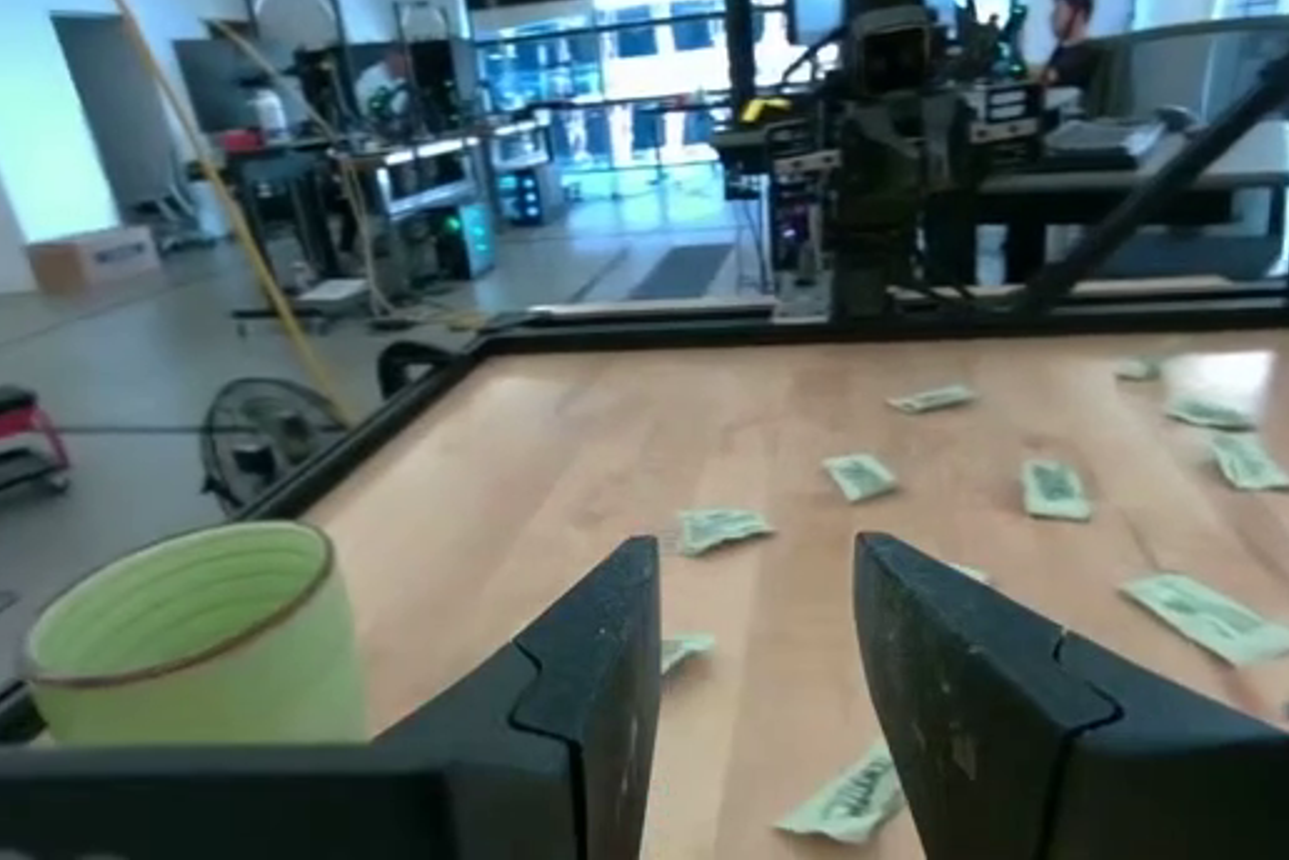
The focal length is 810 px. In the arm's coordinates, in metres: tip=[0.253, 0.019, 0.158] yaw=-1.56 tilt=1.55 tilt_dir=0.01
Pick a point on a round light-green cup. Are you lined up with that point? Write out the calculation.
Round light-green cup: at (188, 676)
Spot straight below the gripper: below the image
Gap right in the image ≈ -0.150 m
Gap up in the image ≈ 0.083 m
Image right, in the arm's axes = (cos(yaw), sin(yaw)) = (cos(-1.56), sin(-1.56)) = (0.011, -1.000)
Image up, in the arm's axes = (-sin(yaw), cos(yaw)) = (1.000, 0.011)
Move = gap right × image right + gap up × image up = -0.150 × (0.011, -1.000) + 0.083 × (1.000, 0.011) = (0.081, 0.151) m
New position = tip + move = (0.253, 0.019) + (0.081, 0.151) = (0.334, 0.170) m
Length of the move = √(0.081² + 0.151²) = 0.171 m
Lined up (within 0.02 m)? 0.171 ≥ 0.02, so no
